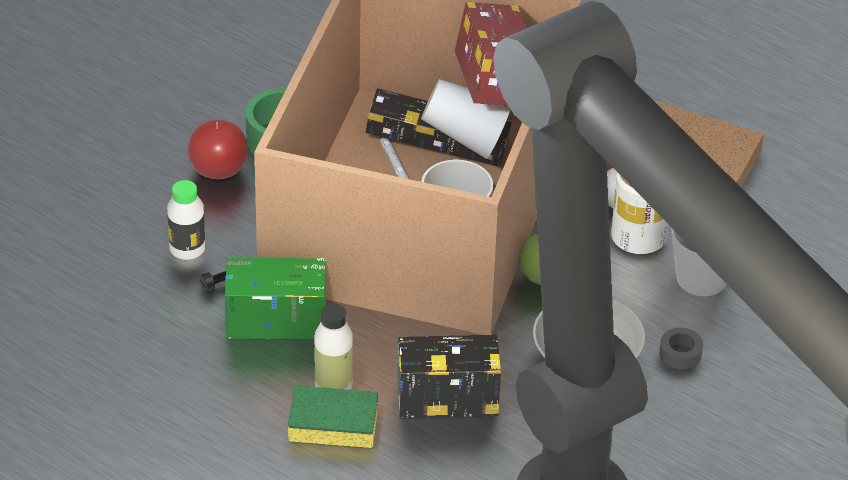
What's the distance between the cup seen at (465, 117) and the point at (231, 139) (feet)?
1 foot
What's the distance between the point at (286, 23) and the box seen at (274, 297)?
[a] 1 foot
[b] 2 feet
b
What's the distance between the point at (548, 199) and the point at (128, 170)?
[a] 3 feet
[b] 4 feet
a
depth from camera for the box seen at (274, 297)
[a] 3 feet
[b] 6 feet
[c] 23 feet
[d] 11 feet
d
